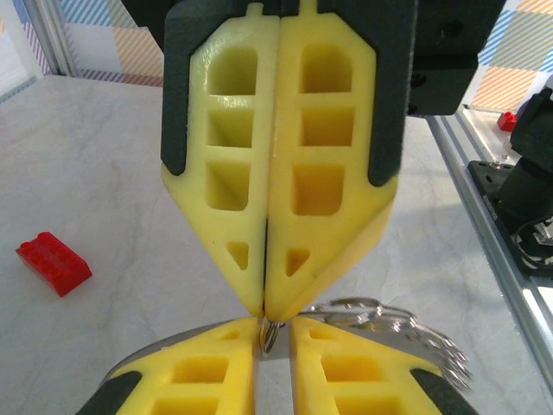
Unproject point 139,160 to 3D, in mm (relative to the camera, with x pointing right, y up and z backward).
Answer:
(-177, 65, -454)

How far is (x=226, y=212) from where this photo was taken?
71 mm

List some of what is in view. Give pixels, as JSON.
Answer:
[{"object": "chain", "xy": [393, 318]}]

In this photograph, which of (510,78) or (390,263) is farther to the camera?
(510,78)

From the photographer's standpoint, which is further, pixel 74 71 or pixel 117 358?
pixel 74 71

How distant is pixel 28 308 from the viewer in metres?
0.288

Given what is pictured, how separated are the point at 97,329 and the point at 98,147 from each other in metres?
0.284

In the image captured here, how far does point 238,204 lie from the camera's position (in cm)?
8.3

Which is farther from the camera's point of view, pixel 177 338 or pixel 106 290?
pixel 106 290

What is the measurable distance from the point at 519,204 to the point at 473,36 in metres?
0.374

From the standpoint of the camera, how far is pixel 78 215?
37.1 cm

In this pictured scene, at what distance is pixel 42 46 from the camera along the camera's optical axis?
644 mm

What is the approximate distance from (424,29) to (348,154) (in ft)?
0.184

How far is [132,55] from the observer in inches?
26.47

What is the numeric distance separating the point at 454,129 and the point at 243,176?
0.610m

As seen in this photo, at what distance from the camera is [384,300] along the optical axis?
0.318m

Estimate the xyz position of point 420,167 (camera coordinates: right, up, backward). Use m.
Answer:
(0.214, 0.059, -0.485)

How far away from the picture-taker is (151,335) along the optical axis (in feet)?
0.911
